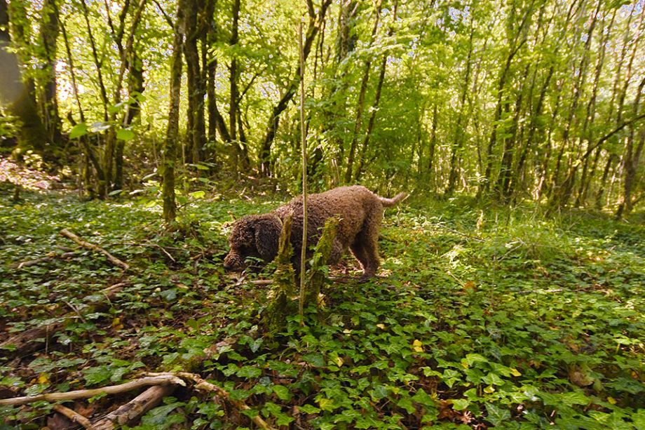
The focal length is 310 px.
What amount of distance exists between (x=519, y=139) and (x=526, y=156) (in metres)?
0.78

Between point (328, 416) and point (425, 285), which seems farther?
point (425, 285)

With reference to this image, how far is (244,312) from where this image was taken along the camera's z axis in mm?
2682

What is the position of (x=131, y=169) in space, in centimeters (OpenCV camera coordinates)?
(-652, -155, 1062)

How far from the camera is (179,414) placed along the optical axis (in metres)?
1.65

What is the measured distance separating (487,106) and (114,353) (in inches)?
641

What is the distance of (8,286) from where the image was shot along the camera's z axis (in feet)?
9.01

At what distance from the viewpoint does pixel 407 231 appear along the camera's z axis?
5.98m

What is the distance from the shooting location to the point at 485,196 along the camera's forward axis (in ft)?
29.1

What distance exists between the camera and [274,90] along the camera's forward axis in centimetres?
1264

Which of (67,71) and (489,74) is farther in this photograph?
(489,74)

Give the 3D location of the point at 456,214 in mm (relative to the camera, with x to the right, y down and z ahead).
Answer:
(3496, -18, 8109)

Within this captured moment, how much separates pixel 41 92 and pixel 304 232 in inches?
409

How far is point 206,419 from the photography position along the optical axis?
1.69 meters

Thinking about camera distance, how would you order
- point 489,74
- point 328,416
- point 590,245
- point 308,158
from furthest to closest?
point 489,74
point 308,158
point 590,245
point 328,416

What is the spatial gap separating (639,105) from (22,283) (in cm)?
1450

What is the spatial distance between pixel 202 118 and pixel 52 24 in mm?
3908

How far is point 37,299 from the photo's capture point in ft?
8.83

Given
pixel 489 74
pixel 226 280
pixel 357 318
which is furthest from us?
pixel 489 74

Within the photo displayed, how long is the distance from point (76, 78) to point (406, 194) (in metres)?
7.28

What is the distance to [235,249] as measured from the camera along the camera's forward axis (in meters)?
3.47

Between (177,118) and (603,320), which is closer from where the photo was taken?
(603,320)

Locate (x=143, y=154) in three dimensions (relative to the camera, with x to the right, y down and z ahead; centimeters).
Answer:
(-696, -234, 1209)
